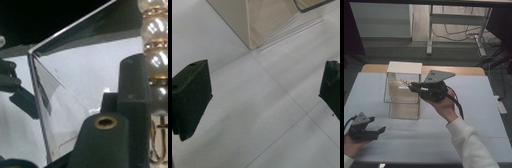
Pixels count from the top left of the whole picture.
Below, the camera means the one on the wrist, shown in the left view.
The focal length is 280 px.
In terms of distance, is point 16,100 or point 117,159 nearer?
point 117,159

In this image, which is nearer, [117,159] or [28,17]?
[117,159]

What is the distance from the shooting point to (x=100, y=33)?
19.9 centimetres

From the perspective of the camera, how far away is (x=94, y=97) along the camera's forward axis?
0.247 meters

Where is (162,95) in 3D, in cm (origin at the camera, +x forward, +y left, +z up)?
(8.9, -2.5, -0.4)

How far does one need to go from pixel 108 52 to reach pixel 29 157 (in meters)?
0.205

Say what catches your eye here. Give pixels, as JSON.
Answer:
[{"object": "pearl earring", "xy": [154, 46]}]

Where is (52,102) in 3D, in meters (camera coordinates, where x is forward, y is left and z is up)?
(0.181, 0.018, -0.011)

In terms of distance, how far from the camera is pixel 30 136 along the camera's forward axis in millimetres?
391

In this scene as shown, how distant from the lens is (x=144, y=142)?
75 millimetres

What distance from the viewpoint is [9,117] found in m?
0.414

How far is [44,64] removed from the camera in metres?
0.200

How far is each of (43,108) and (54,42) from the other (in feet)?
0.161

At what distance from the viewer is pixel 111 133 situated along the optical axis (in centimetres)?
6.6

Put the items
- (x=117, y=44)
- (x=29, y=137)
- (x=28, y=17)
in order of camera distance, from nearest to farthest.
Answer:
1. (x=117, y=44)
2. (x=29, y=137)
3. (x=28, y=17)

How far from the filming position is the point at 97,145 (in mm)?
62

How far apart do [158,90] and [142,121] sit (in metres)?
0.019

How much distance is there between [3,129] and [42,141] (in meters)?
0.056
